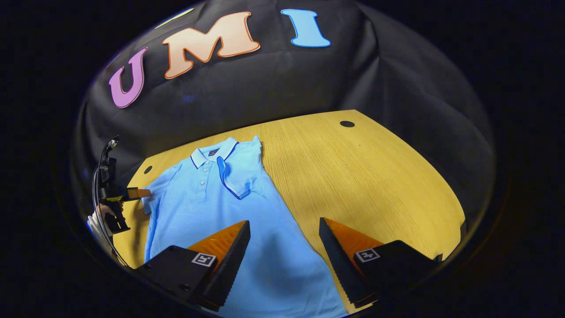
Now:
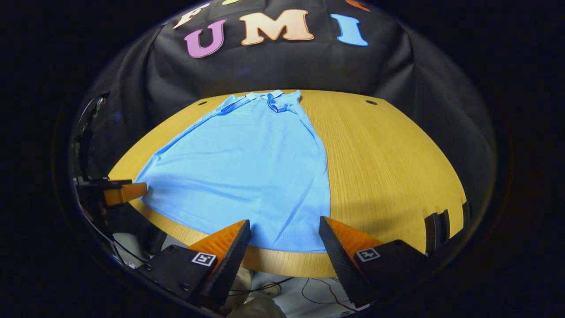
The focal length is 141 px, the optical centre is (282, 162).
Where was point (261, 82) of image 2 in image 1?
[205, 126]
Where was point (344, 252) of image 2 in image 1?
on the gripper
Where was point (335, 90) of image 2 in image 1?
[299, 113]
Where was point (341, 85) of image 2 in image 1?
[305, 105]
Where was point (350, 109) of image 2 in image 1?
[336, 155]
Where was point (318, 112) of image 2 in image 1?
[299, 183]
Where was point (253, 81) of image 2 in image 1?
[193, 125]
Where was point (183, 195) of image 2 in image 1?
out of view
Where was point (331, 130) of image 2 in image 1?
hidden
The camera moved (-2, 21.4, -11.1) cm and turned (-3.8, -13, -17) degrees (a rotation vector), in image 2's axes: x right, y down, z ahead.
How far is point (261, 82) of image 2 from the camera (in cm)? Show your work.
In image 1: (205, 126)
Lens distortion: too large to triangulate
Estimated depth: about 63.2 cm
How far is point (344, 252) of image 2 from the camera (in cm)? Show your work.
In image 1: it moves with the camera, so can't triangulate
Estimated depth: about 7.5 cm
